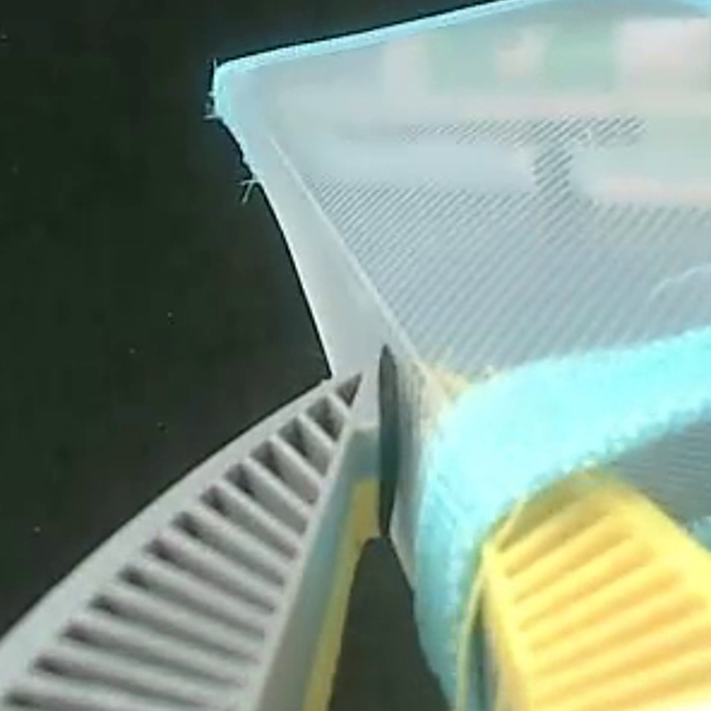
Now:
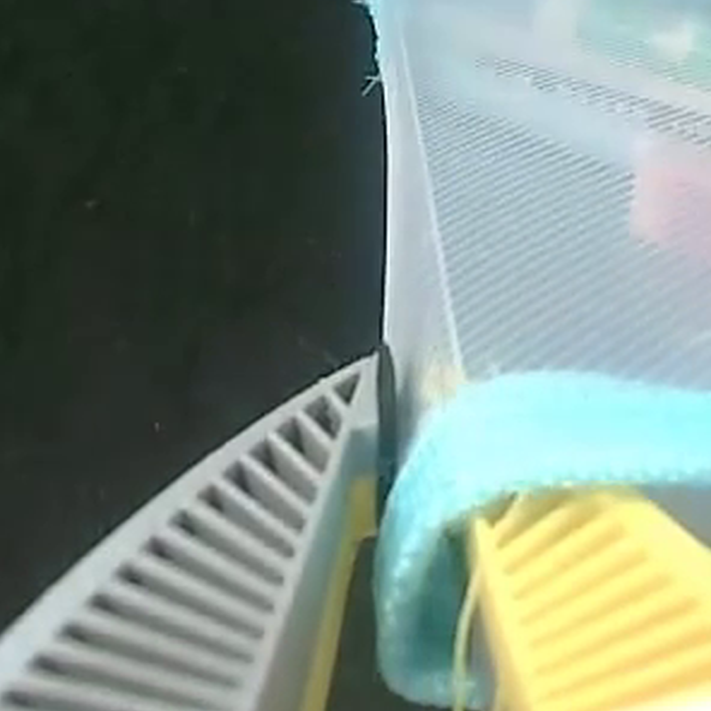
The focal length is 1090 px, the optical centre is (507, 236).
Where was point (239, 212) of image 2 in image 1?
[93, 302]
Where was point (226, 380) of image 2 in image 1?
[104, 471]
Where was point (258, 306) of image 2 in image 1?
[125, 391]
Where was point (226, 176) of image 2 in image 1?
[76, 268]
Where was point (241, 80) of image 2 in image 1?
[78, 171]
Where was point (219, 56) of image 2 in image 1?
[52, 151]
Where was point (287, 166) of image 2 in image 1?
[135, 248]
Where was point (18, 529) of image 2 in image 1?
out of view
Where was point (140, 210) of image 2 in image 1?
out of view
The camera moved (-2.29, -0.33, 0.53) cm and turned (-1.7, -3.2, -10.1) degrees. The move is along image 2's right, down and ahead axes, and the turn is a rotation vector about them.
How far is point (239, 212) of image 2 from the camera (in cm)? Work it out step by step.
Same point in image 1: (93, 302)
Lens distortion: small
With the camera's turn undone = (93, 302) rotated by (1.7, 3.2, 10.1) degrees = (159, 202)
Shift in x = 159 - 239 = -80 px
Pixels from centre = 159 - 507 = -348 px
Depth = (focal length * move right - pixels from centre * move ahead) / shift = (1090 * (-2.29) - (-348) * 0.53) / (-80) = (-2496.1 - (-184.44)) / (-80) = -2311.66 / (-80) = 28.9 cm
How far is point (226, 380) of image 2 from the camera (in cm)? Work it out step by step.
Same point in image 1: (104, 471)
Lens distortion: small
With the camera's turn undone = (104, 471) rotated by (1.7, 3.2, 10.1) degrees = (142, 366)
Shift in x = 142 - 226 = -84 px
Pixels from centre = 142 - 507 = -365 px
Depth = (focal length * move right - pixels from centre * move ahead) / shift = (1090 * (-2.29) - (-365) * 0.53) / (-84) = (-2496.1 - (-193.45)) / (-84) = -2302.65 / (-84) = 27.4 cm
